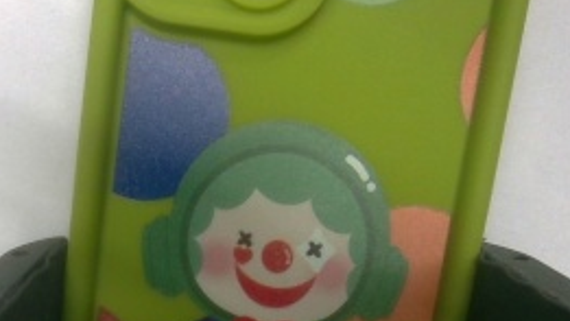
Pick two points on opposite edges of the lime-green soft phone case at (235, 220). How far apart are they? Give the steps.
Physical size ~ 6.8 cm
Edges: (75, 205), (479, 243)
Size in the image = sqrt((479 - 75)**2 + (243 - 205)**2) = 406 px
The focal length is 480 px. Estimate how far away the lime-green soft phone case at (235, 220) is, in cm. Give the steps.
Distance from the camera = focal length * physical size / size in the image = 480 * 6.8 / 406 = 8.0 cm
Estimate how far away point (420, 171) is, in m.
0.077
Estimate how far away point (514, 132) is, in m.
0.097
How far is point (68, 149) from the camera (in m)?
0.099
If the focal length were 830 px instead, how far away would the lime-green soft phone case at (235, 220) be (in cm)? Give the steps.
Distance from the camera = focal length * physical size / size in the image = 830 * 6.8 / 406 = 13.9 cm
